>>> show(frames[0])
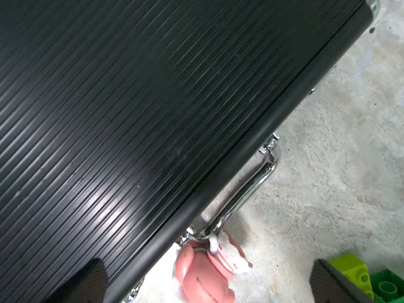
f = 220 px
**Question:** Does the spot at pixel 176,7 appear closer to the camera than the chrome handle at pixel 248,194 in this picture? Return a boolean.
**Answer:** True

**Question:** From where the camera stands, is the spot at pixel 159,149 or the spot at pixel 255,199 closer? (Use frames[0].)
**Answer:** The spot at pixel 159,149.

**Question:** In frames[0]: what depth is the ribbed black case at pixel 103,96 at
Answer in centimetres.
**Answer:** 12.8 cm.

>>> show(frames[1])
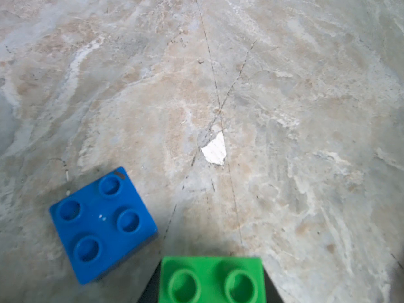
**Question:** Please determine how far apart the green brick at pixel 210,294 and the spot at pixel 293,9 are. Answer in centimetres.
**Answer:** 23.5 cm.

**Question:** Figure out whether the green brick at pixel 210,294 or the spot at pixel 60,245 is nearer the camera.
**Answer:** The green brick at pixel 210,294.

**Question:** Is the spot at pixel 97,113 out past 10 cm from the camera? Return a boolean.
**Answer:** True

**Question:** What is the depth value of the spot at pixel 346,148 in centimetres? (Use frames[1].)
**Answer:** 14.5 cm.

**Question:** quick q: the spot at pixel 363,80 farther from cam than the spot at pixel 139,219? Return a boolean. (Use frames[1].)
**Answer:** True

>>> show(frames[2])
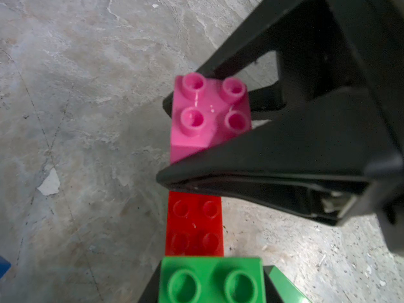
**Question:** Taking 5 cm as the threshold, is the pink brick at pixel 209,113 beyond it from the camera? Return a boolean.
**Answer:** True

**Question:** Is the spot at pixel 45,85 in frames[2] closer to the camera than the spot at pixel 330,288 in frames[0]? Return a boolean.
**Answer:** False

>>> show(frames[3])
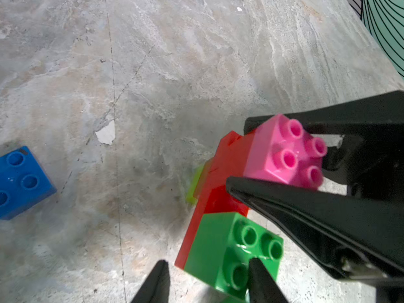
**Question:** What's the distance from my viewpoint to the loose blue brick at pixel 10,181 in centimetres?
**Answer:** 14.0 cm.

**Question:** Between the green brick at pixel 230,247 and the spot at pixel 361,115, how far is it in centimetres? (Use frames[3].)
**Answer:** 8.3 cm.

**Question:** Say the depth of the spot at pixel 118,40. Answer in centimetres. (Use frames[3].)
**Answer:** 21.5 cm.

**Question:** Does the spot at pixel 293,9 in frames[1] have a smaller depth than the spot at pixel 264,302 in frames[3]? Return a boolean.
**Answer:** False

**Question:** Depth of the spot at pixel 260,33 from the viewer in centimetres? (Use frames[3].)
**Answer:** 30.0 cm.

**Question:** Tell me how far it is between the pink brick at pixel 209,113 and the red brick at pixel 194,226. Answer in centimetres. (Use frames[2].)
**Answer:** 5.4 cm.

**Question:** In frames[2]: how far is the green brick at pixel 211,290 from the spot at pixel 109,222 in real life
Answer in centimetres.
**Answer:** 13.0 cm.

